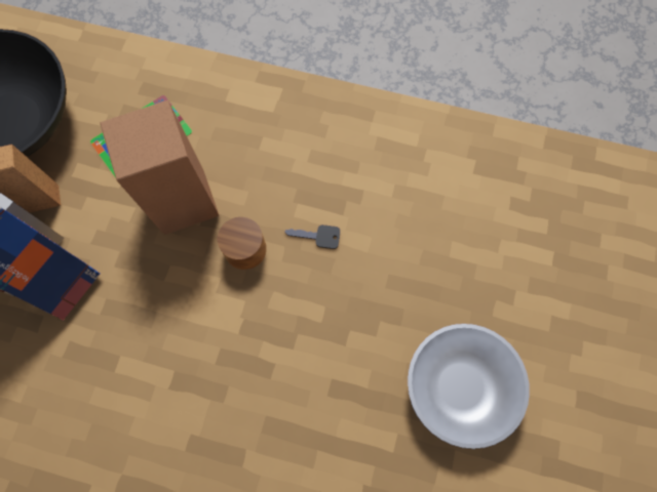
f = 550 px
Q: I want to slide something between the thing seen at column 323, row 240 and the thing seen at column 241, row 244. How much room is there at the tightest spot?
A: 2 cm
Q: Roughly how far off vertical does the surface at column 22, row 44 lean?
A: 23 degrees
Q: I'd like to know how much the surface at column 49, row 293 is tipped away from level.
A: 71 degrees
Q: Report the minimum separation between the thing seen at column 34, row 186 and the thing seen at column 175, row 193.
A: 8 cm
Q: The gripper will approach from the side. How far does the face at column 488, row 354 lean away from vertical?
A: 44 degrees
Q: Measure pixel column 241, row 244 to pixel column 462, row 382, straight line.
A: 22 cm
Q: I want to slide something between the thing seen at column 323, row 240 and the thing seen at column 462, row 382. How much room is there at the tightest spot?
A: 12 cm
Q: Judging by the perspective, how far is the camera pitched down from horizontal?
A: 72 degrees
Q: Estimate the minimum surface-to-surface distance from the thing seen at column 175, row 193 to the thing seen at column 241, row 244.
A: 2 cm
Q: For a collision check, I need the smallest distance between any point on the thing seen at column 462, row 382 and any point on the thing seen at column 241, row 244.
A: 16 cm
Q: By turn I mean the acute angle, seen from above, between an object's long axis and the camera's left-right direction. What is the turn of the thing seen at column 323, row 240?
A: 8 degrees
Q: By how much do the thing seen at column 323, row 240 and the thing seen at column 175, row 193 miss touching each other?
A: 6 cm
